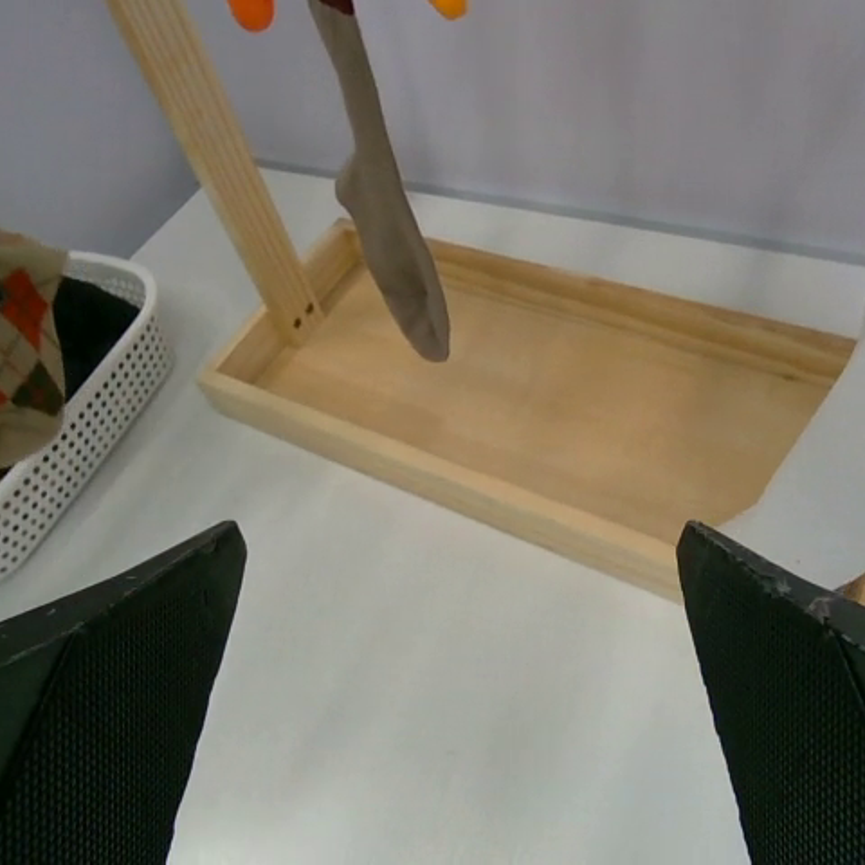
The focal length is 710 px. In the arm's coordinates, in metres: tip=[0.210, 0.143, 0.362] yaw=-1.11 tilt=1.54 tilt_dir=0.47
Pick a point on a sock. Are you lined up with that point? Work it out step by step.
Sock: at (370, 188)
Where the gripper would land if lowered straight down: (558, 828)
Gap right in the picture ≈ -0.069 m
Gap up in the picture ≈ 0.278 m
Picture right, in the arm's axes = (cos(yaw), sin(yaw)) = (cos(-1.11), sin(-1.11)) = (0.445, -0.896)
Picture up, in the arm's axes = (-sin(yaw), cos(yaw)) = (0.896, 0.445)
Move = gap right × picture right + gap up × picture up = -0.069 × (0.445, -0.896) + 0.278 × (0.896, 0.445) = (0.218, 0.186) m
Goal = tip + move = (0.210, 0.143) + (0.218, 0.186) = (0.428, 0.329) m
Distance to move = √(0.218² + 0.186²) = 0.287 m
Lined up (within 0.02 m)? 0.287 ≥ 0.02, so no
